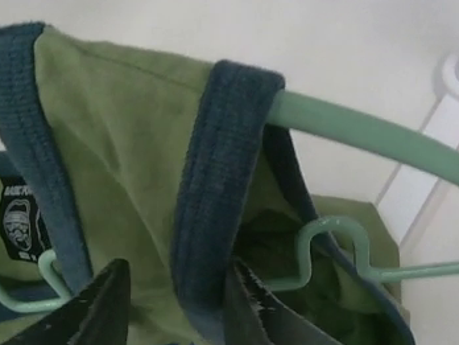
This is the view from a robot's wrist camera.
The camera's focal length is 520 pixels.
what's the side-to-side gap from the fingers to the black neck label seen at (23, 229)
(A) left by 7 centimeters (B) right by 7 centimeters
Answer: (A)
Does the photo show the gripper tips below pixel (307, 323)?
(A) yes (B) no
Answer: (B)
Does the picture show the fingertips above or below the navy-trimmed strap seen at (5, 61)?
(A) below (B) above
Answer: (A)
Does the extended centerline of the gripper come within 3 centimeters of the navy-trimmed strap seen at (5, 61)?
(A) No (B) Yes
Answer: (A)
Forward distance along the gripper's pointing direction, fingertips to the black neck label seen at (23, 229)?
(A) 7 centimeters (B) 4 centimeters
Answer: (A)
